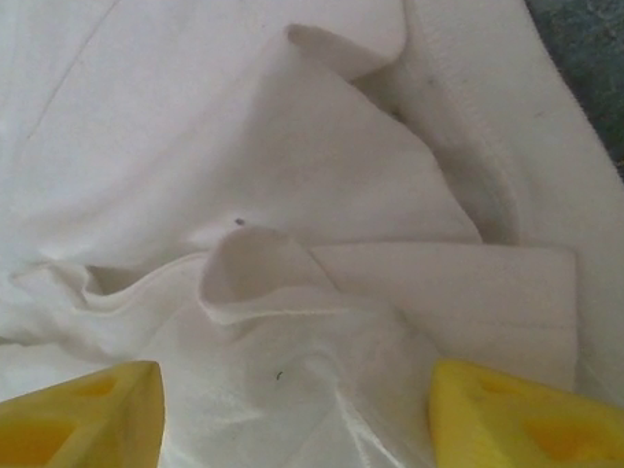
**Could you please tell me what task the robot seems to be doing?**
Handling or folding fabric

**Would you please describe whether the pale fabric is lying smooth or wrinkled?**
Wrinkled, with loose folds

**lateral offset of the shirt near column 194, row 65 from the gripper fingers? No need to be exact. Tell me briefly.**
Maybe 3 cm to the left.

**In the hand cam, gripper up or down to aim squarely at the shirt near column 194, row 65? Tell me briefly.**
Move up in the image.

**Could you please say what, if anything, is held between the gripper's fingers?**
The gripper's fingers are wide apart and do not appear to be gripping anything, though they are over or against the pale fabric.

